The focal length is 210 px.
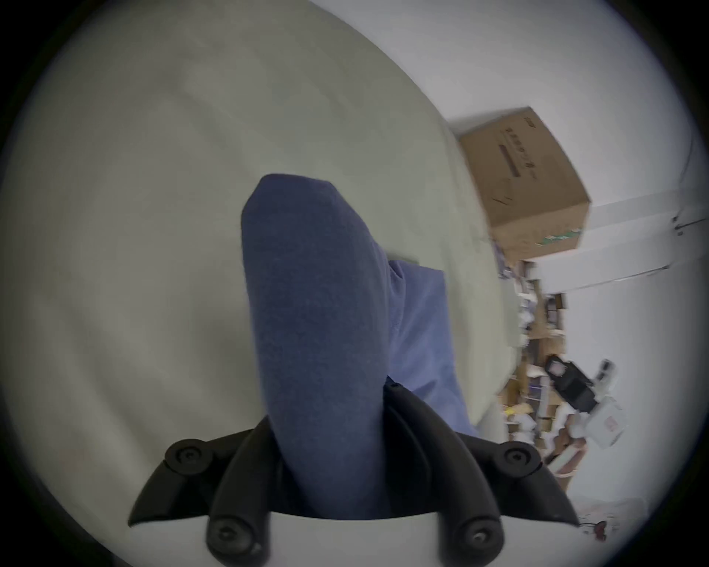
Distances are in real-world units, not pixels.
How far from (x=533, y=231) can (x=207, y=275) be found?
105.6 centimetres

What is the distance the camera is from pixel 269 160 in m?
0.118

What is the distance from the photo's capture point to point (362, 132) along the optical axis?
0.659 feet

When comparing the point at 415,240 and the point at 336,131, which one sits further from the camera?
the point at 415,240

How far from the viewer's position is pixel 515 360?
829 mm

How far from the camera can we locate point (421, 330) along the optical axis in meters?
0.206

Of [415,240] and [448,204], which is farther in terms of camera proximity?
[448,204]

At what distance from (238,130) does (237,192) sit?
0.052 metres

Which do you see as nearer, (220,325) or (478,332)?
(220,325)

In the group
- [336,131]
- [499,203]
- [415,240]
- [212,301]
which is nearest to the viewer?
[212,301]

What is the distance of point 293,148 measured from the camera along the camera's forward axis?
0.438 ft

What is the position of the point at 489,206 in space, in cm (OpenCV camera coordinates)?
(57.5, -33.5, 74.2)

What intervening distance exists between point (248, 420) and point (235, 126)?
18.3cm

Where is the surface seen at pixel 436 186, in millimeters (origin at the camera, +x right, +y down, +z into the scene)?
(147, -176, 333)

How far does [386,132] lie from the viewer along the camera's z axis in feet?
0.800

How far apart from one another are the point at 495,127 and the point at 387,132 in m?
1.013

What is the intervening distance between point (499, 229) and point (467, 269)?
1.838 ft

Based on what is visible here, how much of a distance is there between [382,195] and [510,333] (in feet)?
2.638

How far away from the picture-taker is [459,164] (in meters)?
0.612

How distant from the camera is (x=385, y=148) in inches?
9.04

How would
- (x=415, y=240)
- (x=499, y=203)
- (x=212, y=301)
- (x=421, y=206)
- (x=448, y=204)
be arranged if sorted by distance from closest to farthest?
(x=212, y=301)
(x=415, y=240)
(x=421, y=206)
(x=448, y=204)
(x=499, y=203)

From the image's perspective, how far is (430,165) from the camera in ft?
1.128

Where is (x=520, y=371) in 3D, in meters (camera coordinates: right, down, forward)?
(1.411, 0.743, 1.323)
